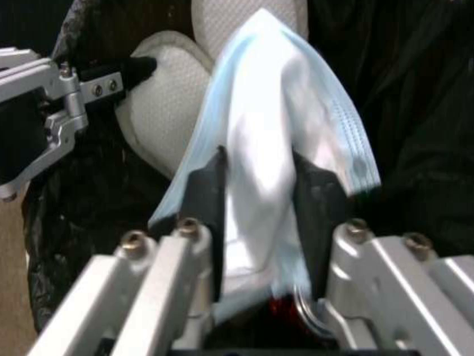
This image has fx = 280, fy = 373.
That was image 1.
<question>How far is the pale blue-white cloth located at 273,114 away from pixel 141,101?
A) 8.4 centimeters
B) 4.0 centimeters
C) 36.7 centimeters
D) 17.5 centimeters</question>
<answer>D</answer>
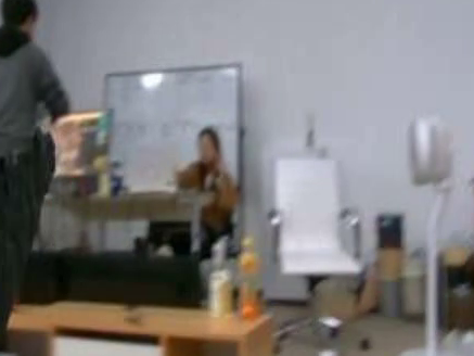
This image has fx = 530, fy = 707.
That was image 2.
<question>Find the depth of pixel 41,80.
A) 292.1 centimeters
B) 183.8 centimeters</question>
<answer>A</answer>
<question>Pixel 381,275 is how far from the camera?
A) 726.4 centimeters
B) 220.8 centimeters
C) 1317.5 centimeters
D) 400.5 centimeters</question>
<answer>D</answer>
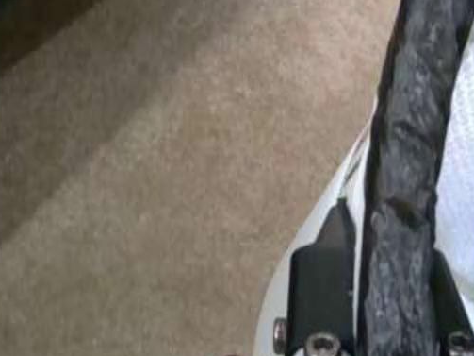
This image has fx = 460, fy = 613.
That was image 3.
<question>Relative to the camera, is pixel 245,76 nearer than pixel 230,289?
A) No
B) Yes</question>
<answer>A</answer>
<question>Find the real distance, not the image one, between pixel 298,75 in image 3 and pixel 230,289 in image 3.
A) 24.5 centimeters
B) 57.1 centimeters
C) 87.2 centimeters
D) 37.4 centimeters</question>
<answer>A</answer>
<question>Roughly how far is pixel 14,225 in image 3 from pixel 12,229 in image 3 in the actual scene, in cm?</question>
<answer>0.3 centimeters</answer>
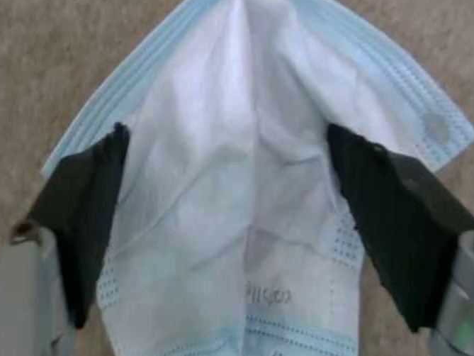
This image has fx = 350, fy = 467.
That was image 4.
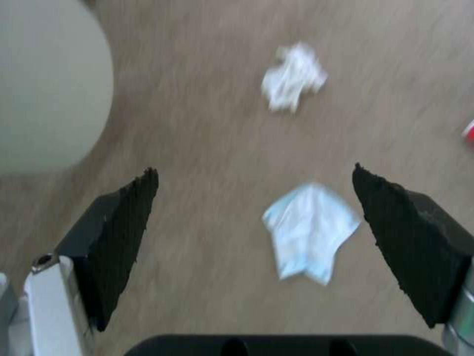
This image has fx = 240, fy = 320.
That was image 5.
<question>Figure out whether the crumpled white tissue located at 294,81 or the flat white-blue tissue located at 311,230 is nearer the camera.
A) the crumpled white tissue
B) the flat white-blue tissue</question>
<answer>B</answer>
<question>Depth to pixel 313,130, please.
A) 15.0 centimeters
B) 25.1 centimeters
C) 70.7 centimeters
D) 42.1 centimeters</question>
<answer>D</answer>
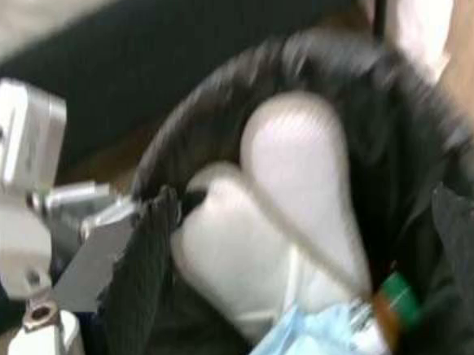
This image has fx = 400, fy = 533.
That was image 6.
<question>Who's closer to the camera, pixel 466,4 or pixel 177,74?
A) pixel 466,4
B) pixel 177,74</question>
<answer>B</answer>
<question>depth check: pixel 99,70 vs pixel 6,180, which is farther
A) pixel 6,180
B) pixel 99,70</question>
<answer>B</answer>
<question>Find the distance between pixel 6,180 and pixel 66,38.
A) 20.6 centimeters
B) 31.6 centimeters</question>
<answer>B</answer>
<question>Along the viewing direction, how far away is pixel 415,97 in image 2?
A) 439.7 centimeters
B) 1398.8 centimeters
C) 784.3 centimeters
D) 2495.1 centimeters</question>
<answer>A</answer>
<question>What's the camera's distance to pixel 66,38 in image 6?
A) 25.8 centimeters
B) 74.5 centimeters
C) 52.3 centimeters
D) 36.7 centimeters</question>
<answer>C</answer>
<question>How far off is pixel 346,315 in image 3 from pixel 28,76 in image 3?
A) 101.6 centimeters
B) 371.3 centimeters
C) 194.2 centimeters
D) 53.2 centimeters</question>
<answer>D</answer>
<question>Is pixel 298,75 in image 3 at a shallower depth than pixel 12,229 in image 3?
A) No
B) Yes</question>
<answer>A</answer>
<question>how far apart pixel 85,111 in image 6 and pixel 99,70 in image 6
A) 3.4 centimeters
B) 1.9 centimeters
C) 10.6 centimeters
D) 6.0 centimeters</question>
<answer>D</answer>
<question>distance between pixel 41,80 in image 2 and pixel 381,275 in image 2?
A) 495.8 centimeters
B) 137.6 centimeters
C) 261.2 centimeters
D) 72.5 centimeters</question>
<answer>C</answer>
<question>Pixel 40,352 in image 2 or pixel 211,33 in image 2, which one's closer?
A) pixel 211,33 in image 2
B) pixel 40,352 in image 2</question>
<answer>B</answer>
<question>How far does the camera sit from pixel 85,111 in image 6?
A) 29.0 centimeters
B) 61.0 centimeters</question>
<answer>B</answer>
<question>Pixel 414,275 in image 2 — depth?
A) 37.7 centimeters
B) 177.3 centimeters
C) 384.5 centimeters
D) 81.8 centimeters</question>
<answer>C</answer>
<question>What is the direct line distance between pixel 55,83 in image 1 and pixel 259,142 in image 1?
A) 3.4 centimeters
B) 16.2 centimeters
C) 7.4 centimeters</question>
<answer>B</answer>
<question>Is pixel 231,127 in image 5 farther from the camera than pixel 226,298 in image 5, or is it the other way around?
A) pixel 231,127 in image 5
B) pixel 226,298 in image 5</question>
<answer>A</answer>
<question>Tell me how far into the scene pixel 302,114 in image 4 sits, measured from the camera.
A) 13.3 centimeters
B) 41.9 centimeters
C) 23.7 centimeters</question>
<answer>A</answer>
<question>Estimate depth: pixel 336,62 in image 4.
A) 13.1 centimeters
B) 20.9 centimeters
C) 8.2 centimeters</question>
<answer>A</answer>
